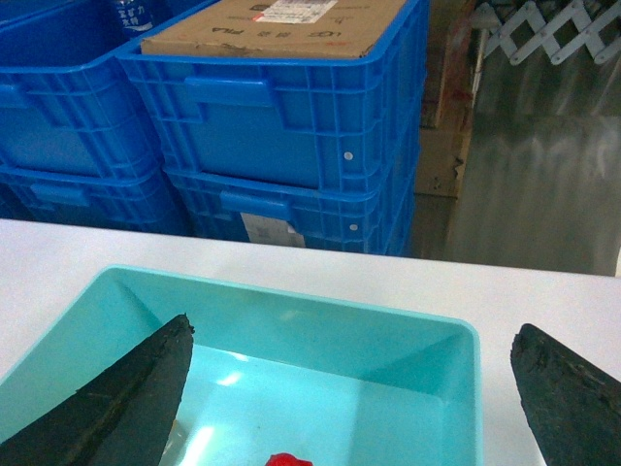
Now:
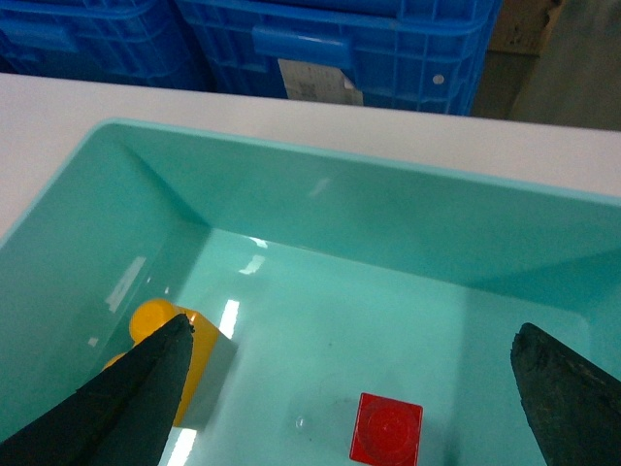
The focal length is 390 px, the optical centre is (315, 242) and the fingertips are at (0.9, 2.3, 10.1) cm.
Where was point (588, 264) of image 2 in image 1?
[422, 357]
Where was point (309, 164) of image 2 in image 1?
[250, 296]
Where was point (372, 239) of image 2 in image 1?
[291, 346]
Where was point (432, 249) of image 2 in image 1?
[332, 353]
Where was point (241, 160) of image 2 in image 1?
[203, 293]
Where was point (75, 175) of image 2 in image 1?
[82, 303]
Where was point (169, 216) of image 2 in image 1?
[146, 331]
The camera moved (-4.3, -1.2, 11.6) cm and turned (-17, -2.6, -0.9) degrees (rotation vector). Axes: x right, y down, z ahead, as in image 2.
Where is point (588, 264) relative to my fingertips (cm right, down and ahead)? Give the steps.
Same point in image 1: (422, 357)
Lens distortion: small
Without the rotation = (422, 357) rotated by (17, 2.6, 0.9) degrees = (436, 241)
Parallax in x = 436 - 588 = -152 px
Pixels from centre = 436 - 315 = 121 px
Depth = (focal length × move right - pixels from centre × move ahead) / parallax = (390 × (-4.3) - 121 × 11.6) / (-152) = (-1677 - 1403.6) / (-152) = -3080.6 / (-152) = 20.3 cm
Right of the camera ≈ 14.4 cm
Down from the camera ≈ 1.1 cm
From the fingertips = (right, down, depth) - fingertips = (14.4, 1.1, 20.3) - (0.9, 2.3, 10.1) = (13.5, -1.2, 10.2) cm
Between the fingers? no
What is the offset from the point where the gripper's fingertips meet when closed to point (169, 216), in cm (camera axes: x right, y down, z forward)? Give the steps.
Same point in image 1: (146, 331)
Lens distortion: small
Without the rotation = (146, 331) rotated by (17, 2.6, 0.9) degrees = (170, 211)
Parallax in y = 211 - 216 = -5 px, too small to triangulate
Estimated depth ≈ 29.7 cm
Right of the camera = (x - centre x) × depth / focal length = (169 - 315) × 29.7 / 390 = -11.1 cm
Down from the camera = (y - centre y) × depth / focal length = (216 - 242) × 29.7 / 390 = -2.0 cm
From the fingertips = (right, down, depth) - fingertips = (-11.1, -2.0, 29.7) - (0.9, 2.3, 10.1) = (-12.0, -4.3, 19.6) cm
Between the fingers? no
